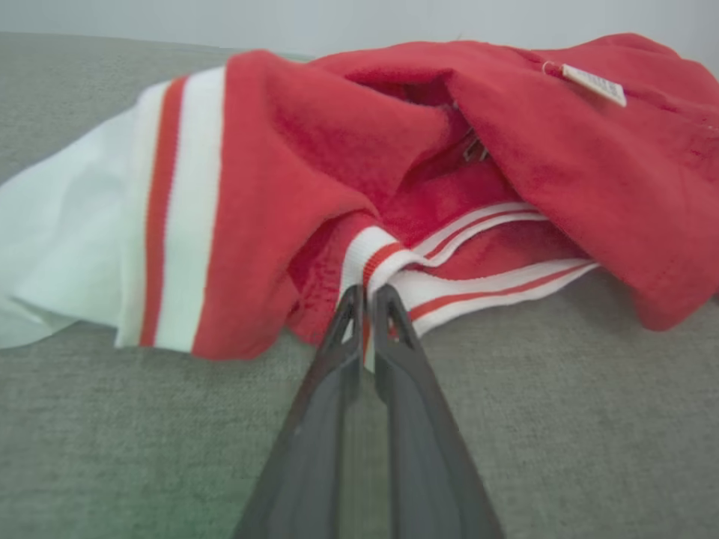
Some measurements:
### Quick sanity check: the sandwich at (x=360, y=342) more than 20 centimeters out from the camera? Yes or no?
not in view

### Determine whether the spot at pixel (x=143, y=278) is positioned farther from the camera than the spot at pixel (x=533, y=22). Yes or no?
no

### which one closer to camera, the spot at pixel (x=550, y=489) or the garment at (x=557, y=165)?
spot at pixel (x=550, y=489)

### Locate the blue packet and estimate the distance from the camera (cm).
not found

